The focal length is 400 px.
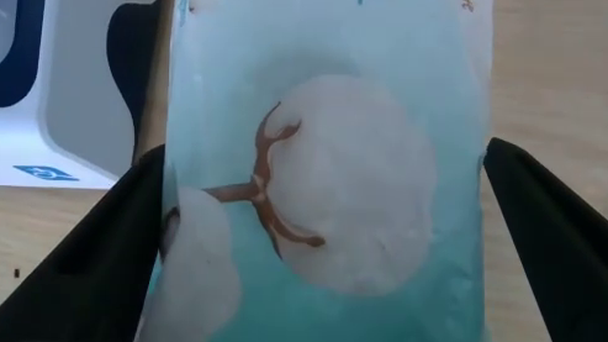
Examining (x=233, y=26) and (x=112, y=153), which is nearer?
(x=233, y=26)

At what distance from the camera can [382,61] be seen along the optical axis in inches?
3.81

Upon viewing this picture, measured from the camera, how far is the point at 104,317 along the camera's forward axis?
7.6 centimetres

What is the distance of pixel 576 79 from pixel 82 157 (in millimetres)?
192

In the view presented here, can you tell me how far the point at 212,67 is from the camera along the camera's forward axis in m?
0.098

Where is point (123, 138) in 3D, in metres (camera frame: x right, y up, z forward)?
(-0.075, 0.013, 0.167)

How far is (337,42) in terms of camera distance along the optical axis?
0.323 feet

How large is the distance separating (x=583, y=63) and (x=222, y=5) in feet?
0.474

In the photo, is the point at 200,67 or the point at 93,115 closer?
the point at 200,67

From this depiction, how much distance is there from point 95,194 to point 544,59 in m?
0.201

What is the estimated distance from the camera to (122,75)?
0.165 metres

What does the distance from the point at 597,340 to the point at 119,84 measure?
171 millimetres

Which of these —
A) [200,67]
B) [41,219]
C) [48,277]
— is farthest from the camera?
[41,219]

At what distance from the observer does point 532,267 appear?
9.8 centimetres

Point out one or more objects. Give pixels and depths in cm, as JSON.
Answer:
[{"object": "scanner", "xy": [24, 61], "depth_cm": 13.1}]

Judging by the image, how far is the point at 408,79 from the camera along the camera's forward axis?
9.4 cm

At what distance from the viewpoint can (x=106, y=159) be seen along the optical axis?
0.519 feet

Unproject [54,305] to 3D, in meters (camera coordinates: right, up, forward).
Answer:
(-0.044, -0.024, 0.071)
